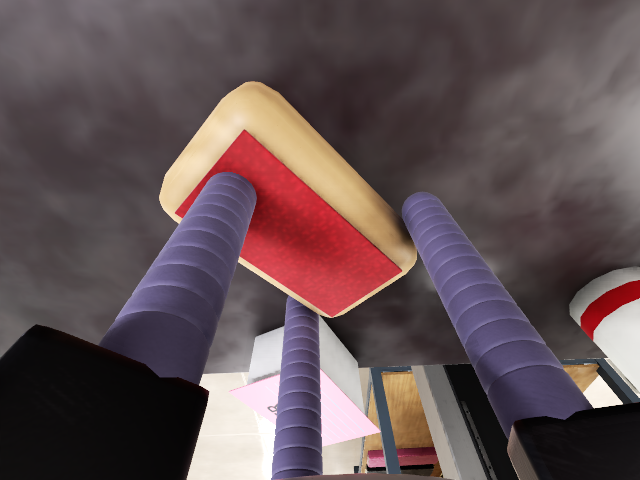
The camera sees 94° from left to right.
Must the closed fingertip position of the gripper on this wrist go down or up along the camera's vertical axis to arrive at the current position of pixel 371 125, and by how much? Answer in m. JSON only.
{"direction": "up", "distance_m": 0.062}

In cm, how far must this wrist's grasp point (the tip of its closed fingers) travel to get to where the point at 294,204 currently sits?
4.0

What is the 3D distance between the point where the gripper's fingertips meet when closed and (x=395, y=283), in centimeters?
13.6

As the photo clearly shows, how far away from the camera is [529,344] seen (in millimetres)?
65

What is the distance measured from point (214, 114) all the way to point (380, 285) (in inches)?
3.50

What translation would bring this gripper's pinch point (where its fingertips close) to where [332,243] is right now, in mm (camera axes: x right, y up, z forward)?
(4, -8, -29)

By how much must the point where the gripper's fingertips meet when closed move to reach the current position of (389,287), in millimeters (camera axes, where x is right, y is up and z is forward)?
(59, -48, 115)

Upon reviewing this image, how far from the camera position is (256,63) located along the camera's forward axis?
158mm

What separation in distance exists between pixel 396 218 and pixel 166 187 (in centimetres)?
8.9

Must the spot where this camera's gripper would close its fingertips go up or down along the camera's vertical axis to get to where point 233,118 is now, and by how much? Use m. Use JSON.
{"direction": "up", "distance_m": 0.029}

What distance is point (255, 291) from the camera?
0.255 metres

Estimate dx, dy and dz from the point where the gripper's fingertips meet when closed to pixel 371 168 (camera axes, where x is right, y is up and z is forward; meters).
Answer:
(0.032, 0.040, 0.053)

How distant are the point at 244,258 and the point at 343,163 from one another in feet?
0.173

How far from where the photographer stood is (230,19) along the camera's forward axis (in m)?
0.147

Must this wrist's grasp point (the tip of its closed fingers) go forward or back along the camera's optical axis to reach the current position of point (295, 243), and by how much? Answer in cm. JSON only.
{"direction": "back", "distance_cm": 2.9}

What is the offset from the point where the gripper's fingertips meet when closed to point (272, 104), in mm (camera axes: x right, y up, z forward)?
(-16, 35, -49)

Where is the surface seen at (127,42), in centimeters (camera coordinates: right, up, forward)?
(-9.8, 10.1, 15.2)

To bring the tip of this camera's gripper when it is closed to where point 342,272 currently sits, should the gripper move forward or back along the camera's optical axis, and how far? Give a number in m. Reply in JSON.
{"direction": "back", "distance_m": 0.020}

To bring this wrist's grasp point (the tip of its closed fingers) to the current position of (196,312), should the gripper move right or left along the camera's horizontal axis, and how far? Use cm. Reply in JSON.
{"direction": "left", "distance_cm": 2.3}

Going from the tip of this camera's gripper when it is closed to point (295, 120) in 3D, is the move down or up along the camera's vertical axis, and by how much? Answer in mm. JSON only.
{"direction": "up", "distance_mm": 33}
